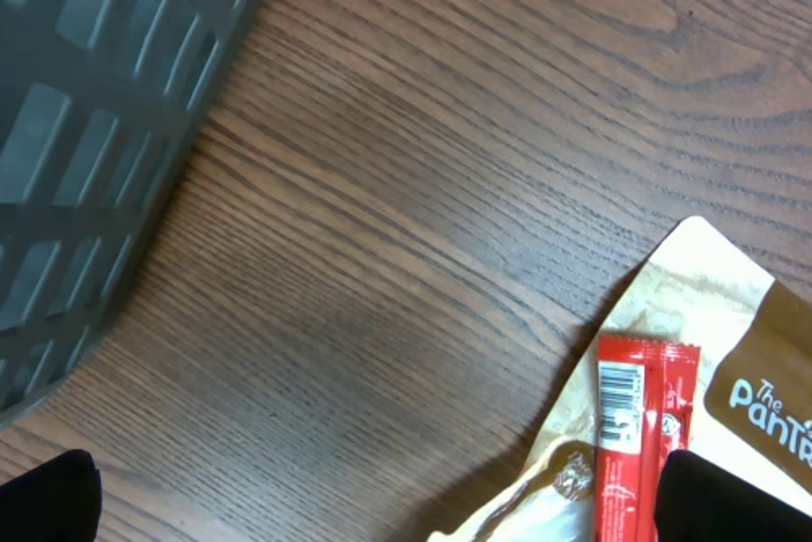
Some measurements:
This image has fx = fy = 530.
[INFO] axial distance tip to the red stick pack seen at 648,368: 9.1 centimetres
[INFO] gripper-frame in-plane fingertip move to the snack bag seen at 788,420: right 15.8 centimetres, down 5.7 centimetres
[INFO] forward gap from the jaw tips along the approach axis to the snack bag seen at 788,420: 8.5 centimetres
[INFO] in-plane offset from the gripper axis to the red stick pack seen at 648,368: right 10.3 centimetres, down 3.7 centimetres
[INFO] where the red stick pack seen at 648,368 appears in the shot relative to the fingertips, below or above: above
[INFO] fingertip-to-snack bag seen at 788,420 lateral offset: right 15.8 centimetres
